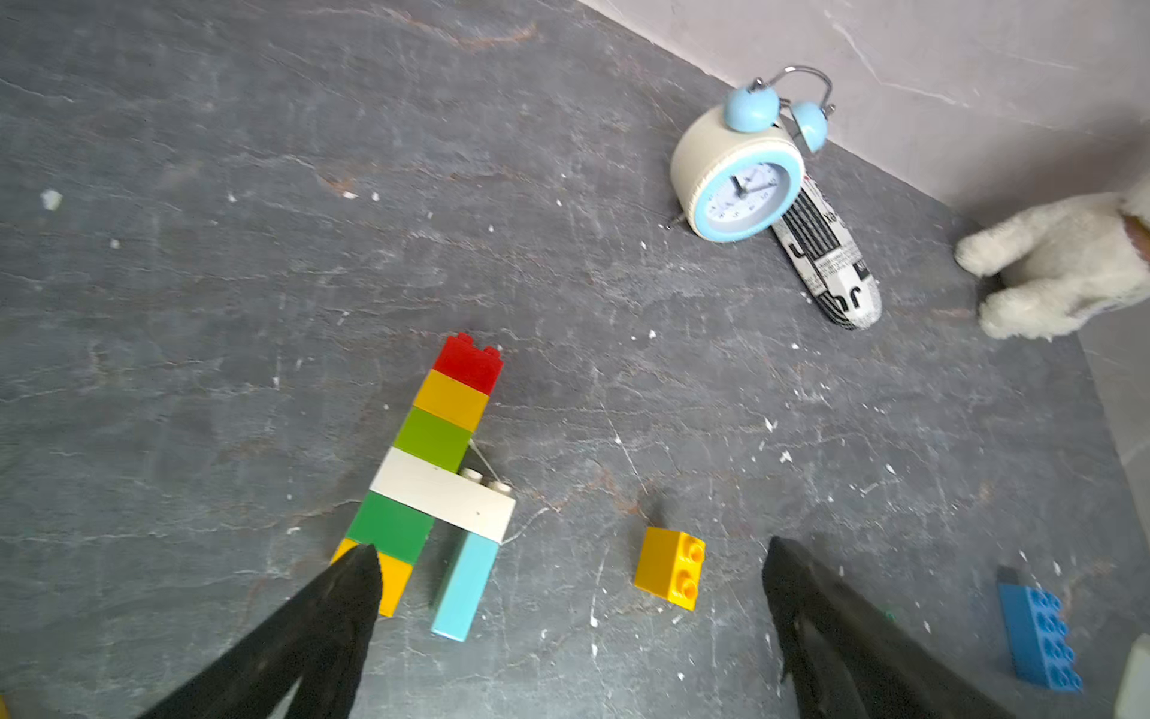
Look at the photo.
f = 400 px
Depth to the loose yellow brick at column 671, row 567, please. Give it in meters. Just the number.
0.209
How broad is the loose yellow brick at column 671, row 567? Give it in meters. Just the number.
0.036
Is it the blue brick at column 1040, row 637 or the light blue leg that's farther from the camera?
blue brick
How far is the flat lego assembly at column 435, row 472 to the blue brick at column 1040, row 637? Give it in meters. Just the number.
0.460
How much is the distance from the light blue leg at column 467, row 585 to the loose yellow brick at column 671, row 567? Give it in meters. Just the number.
0.103
